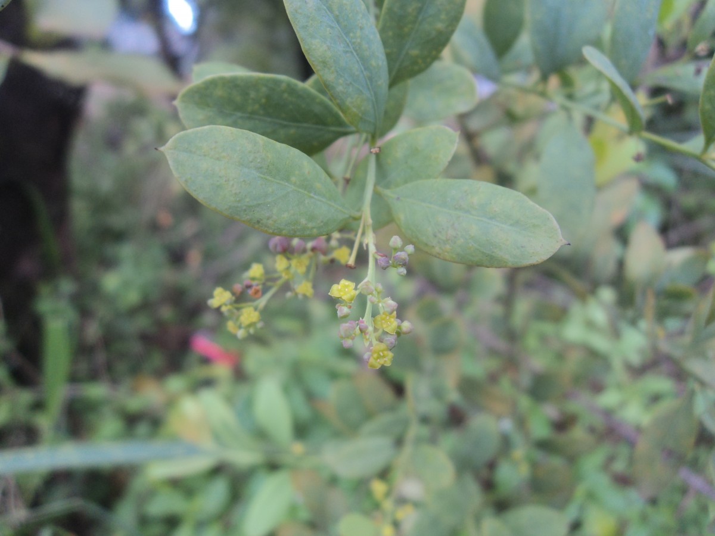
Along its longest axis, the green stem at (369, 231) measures 1.6 inches.
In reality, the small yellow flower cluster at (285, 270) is 0.6 inches wide.
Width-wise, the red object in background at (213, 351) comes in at 0.5 inches.
